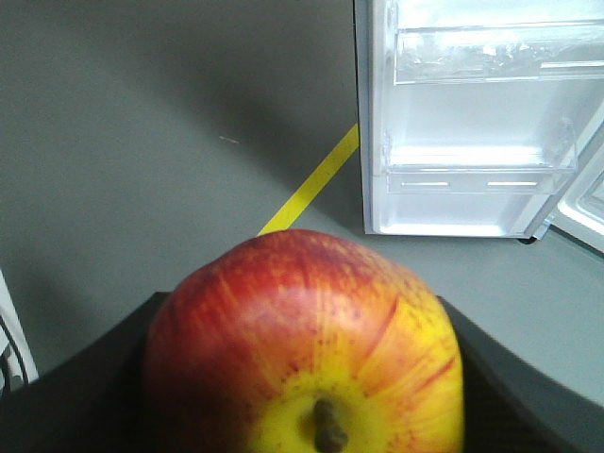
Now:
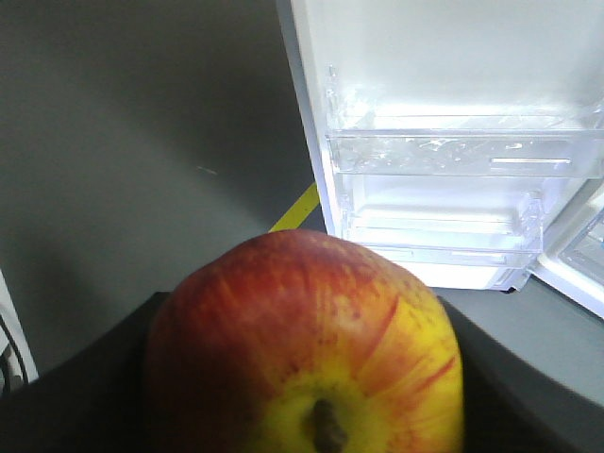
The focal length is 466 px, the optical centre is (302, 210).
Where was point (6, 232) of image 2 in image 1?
[32, 205]
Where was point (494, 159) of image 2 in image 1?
[541, 63]
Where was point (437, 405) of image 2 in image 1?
moved
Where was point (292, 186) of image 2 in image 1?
[313, 152]
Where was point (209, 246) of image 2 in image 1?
[234, 211]
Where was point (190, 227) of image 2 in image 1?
[215, 194]
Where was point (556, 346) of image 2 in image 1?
[577, 291]
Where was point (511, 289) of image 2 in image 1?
[532, 238]
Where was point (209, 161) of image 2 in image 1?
[230, 132]
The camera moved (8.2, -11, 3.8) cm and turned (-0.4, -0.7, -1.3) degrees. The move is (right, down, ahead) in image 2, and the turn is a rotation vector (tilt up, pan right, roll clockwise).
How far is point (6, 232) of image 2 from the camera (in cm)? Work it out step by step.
Match in image 1: (32, 205)
Lens distortion: small
Without the rotation = (32, 205) rotated by (0.4, 0.7, 1.3) degrees = (40, 196)
Disparity in y = 196 - 232 = -36 px
Pixels from centre = 196 - 210 = -14 px
Depth = (focal length · move down - pixels from centre · move ahead) / disparity = (466 · (-11) - (-14) · 3.8) / (-36) = (-5126 - (-53.2)) / (-36) = -5072.8 / (-36) = 140.9 cm
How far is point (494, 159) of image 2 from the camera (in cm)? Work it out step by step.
Match in image 1: (541, 63)
Lens distortion: small
Without the rotation = (541, 63) rotated by (0.4, 0.7, 1.3) degrees = (552, 64)
Disparity in y = 64 - 159 = -95 px
Pixels from centre = 64 - 210 = -146 px
Depth = (focal length · move down - pixels from centre · move ahead) / disparity = (466 · (-11) - (-146) · 3.8) / (-95) = (-5126 - (-554.8)) / (-95) = -4571.2 / (-95) = 48.1 cm
